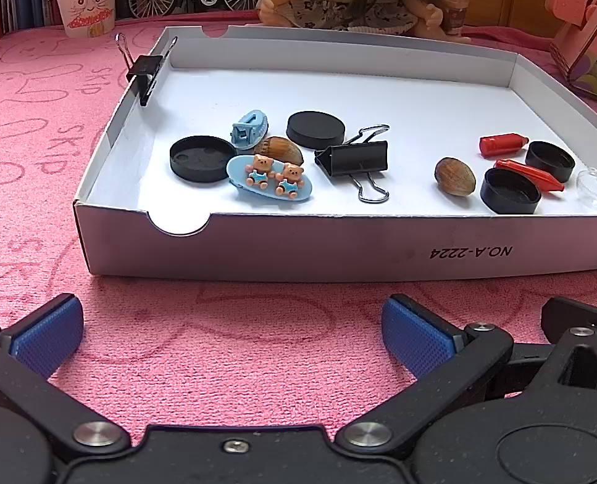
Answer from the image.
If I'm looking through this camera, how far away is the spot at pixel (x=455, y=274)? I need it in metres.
Approximately 0.18 metres.

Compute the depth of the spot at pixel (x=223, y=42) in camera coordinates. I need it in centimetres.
Estimated at 31 centimetres.

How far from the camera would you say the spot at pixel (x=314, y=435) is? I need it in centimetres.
About 6 centimetres from the camera.

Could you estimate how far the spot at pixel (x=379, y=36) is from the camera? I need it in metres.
Estimated at 0.33 metres.

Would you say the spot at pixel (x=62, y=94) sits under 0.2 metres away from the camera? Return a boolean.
False

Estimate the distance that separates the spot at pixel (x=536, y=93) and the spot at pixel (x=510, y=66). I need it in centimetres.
Roughly 4 centimetres.

